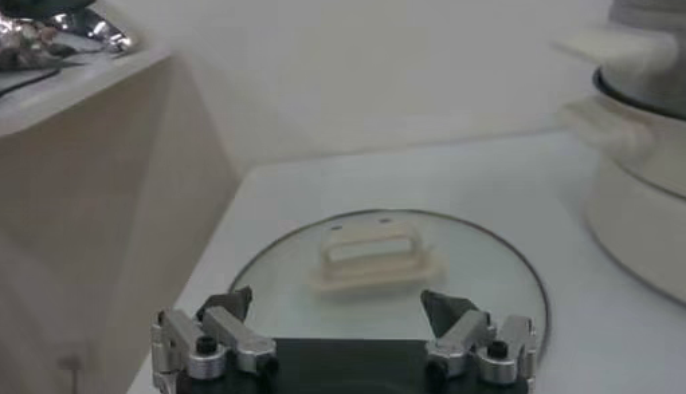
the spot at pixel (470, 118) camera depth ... 64 centimetres
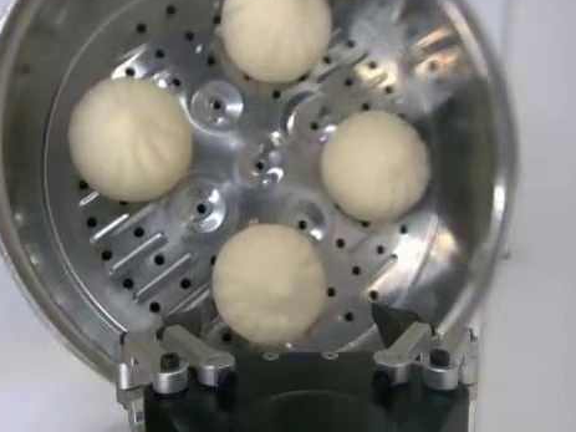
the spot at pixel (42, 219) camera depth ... 24 centimetres
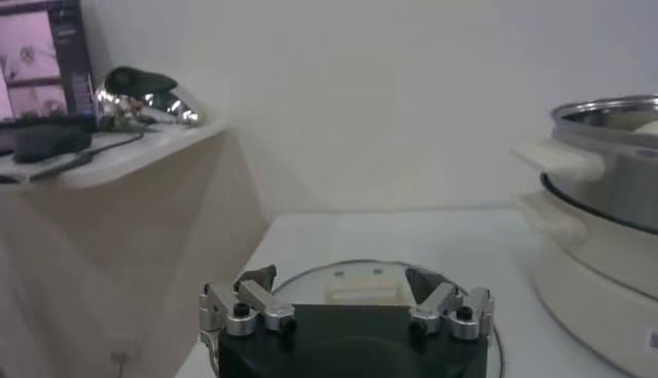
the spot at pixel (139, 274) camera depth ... 81 centimetres
